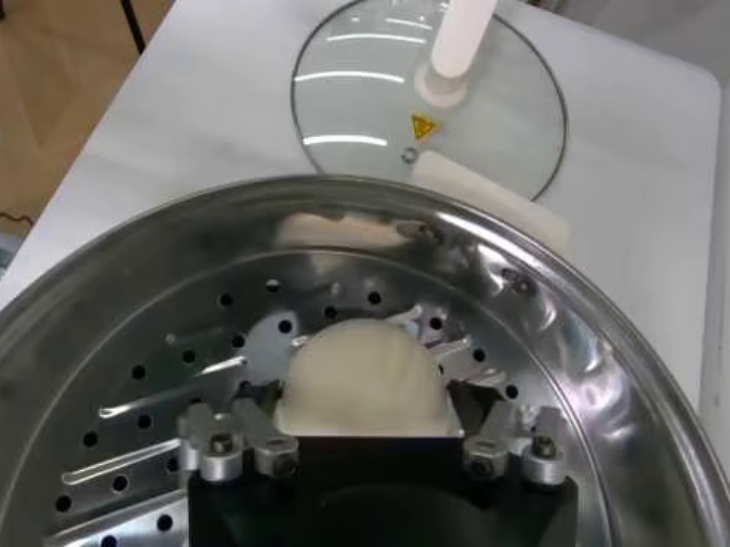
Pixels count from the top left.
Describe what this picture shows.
A gripper holds a pale, bun-like item over a shiny metal steamer with holes in its base, while a glass lid rests on the white table behind it.

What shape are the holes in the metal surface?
The holes are round.

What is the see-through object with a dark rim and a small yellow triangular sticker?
It is a glass lid.

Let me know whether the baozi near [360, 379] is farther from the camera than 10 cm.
Yep

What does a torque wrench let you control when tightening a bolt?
It lets you control how much torque is applied to the bolt.

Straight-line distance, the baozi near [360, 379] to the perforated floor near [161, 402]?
Approx. 9.5 cm

